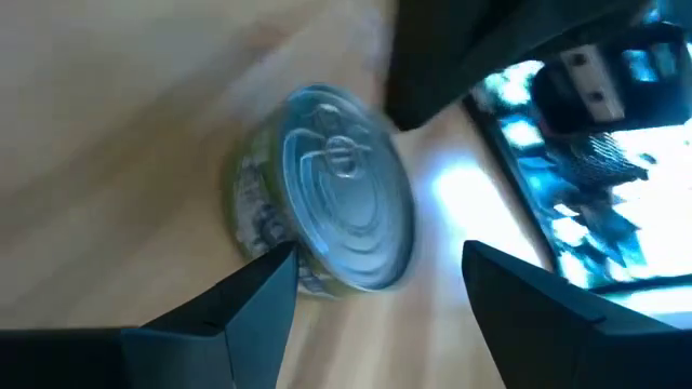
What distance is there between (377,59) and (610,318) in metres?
0.24

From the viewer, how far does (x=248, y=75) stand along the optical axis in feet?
0.49

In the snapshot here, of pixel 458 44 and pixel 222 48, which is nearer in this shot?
pixel 458 44

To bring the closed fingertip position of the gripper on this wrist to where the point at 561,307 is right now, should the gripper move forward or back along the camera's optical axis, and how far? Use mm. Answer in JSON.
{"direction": "back", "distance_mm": 44}

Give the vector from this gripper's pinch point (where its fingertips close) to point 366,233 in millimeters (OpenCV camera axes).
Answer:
(-6, -4, 24)

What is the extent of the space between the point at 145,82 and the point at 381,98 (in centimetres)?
16.0

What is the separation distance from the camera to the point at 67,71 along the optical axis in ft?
0.31

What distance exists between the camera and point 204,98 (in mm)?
128

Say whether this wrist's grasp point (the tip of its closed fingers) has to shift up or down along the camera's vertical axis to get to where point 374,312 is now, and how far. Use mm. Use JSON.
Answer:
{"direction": "down", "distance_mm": 36}

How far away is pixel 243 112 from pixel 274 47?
0.158ft

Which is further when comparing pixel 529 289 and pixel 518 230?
pixel 518 230

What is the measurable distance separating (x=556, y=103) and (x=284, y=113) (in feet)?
0.41

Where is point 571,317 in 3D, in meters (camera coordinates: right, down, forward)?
(0.039, 0.021, 0.062)

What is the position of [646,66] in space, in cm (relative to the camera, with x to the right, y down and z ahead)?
(11.8, -5.2, 14.0)

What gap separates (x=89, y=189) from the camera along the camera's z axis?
91 mm

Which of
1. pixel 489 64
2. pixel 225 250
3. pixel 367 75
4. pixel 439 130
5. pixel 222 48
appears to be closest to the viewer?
pixel 489 64

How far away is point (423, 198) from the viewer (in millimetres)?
247

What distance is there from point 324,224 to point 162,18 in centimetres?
9.4

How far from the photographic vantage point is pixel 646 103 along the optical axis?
14.3cm

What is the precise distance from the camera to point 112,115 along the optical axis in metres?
0.10

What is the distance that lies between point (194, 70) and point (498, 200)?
0.36 meters

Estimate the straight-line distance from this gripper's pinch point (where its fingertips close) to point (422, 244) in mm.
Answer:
120

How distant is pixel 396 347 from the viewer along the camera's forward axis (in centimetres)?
17.0

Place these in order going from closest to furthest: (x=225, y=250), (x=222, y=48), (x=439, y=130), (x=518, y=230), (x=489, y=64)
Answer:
(x=489, y=64) → (x=225, y=250) → (x=222, y=48) → (x=439, y=130) → (x=518, y=230)

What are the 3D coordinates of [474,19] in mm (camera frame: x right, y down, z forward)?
(31, -45, 89)

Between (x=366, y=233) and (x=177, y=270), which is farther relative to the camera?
(x=366, y=233)

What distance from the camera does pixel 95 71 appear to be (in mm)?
101
